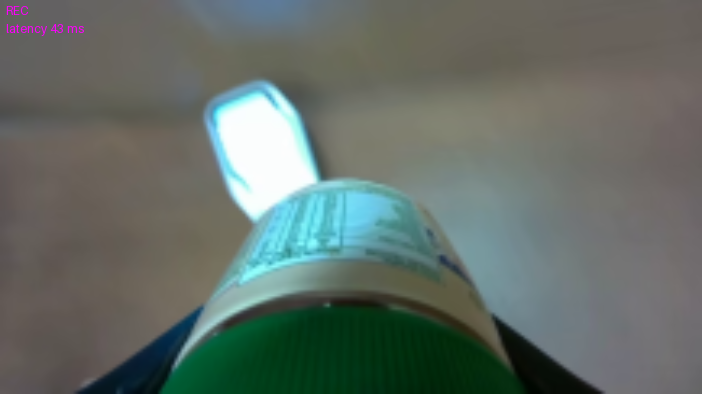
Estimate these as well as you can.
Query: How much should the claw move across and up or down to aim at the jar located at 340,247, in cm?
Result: Left by 0.1 centimetres, up by 3.0 centimetres.
